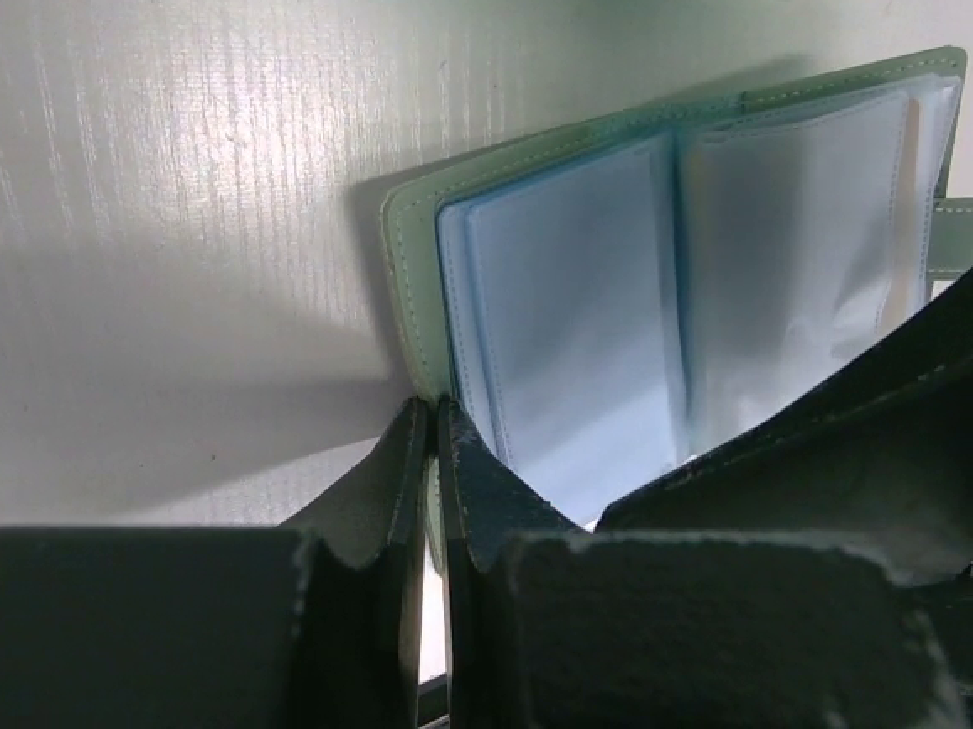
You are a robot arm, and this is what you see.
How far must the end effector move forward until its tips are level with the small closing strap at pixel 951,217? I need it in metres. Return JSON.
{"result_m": 0.062}
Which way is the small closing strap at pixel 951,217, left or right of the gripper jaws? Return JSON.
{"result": "right"}
